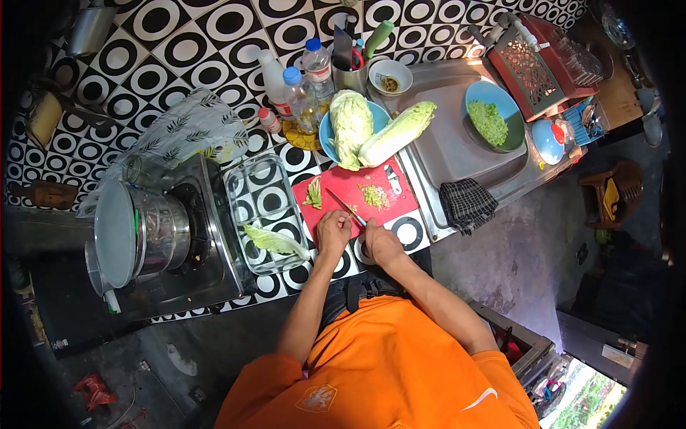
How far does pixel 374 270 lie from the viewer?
0.52 metres

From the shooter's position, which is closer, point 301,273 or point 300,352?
point 300,352

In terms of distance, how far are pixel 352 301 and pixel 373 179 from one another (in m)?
0.29

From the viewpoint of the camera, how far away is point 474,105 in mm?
464

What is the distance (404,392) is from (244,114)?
2.266ft

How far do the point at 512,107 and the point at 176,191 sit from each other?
37.01 inches

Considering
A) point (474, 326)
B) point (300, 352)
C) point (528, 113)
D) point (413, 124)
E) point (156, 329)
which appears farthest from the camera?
point (156, 329)

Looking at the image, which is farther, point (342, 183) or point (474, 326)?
point (342, 183)

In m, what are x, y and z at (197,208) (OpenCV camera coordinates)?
(-0.344, 0.002, 0.443)

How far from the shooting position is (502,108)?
44.5 cm

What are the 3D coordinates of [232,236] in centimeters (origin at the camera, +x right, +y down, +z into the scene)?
(-27.8, 7.2, 50.8)

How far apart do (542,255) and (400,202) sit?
61.84 inches

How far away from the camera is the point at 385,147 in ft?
1.41

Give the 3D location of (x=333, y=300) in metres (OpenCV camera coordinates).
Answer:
(-0.018, 0.196, 0.439)

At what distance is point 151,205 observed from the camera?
0.951 feet

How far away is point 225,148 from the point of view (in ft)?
1.87

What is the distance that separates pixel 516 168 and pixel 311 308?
77.1cm

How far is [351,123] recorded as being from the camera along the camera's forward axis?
17.32 inches

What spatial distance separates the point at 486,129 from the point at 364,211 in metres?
0.40

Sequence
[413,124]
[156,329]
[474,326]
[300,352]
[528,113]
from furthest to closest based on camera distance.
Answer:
1. [156,329]
2. [528,113]
3. [413,124]
4. [300,352]
5. [474,326]

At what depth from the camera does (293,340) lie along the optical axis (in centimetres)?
34.9

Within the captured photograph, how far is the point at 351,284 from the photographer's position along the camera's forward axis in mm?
437

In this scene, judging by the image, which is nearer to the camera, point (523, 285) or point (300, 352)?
point (300, 352)
